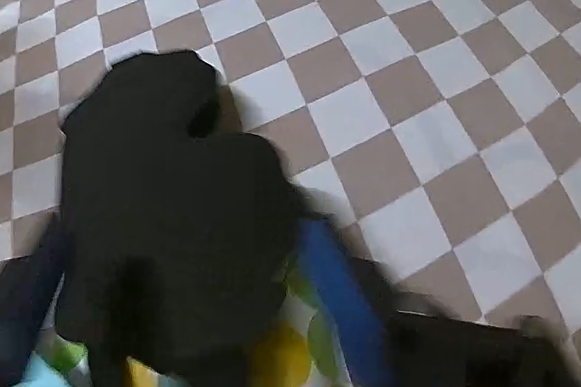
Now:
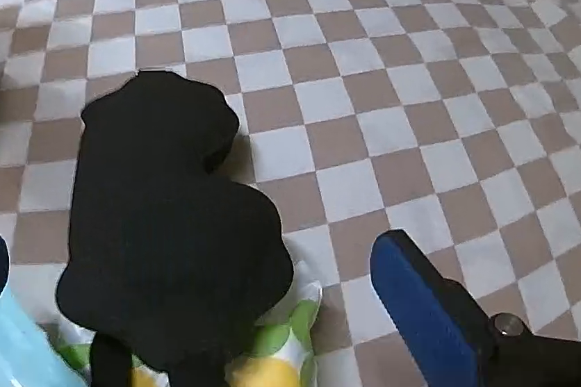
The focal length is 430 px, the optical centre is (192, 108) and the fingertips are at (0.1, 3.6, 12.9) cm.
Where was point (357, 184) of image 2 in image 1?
[355, 109]
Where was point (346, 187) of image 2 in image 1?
[343, 114]
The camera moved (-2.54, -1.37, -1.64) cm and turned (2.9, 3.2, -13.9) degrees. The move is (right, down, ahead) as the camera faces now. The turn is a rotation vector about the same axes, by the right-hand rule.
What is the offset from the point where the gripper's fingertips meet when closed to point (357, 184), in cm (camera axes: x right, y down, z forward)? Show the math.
Match in image 1: (355, 109)
Lens distortion: too large to triangulate
Depth ≈ 22.6 cm
Right of the camera ≈ 9.3 cm
Down from the camera ≈ 4.2 cm
Offset = (right, down, depth) - fingertips = (9.3, 4.2, 22.6) - (0.1, 3.6, 12.9) = (9.2, 0.6, 9.7) cm
Between the fingers? no
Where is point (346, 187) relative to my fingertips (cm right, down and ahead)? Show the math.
Match in image 1: (343, 114)
Lens distortion: too large to triangulate
Depth ≈ 22.6 cm
Right of the camera ≈ 8.6 cm
Down from the camera ≈ 4.4 cm
Offset = (right, down, depth) - fingertips = (8.6, 4.4, 22.6) - (0.1, 3.6, 12.9) = (8.5, 0.8, 9.7) cm
Between the fingers? no
